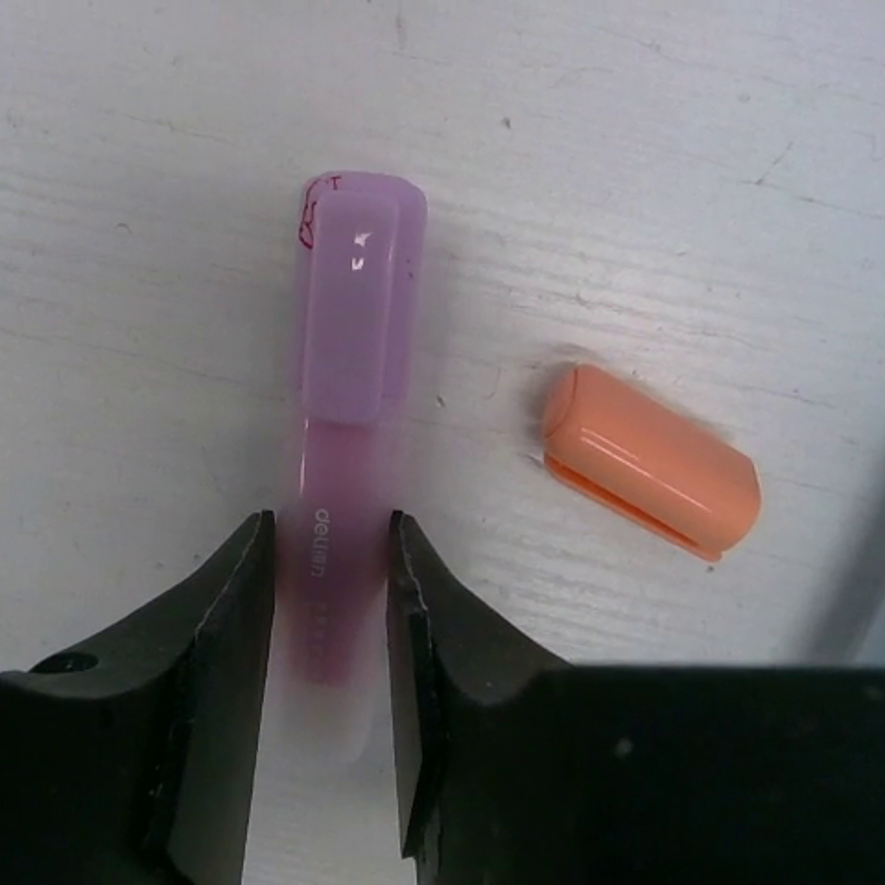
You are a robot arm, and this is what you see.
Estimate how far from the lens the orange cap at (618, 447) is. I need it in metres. 0.130
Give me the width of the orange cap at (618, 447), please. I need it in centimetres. 2.1
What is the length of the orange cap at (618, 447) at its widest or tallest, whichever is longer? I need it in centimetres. 4.3
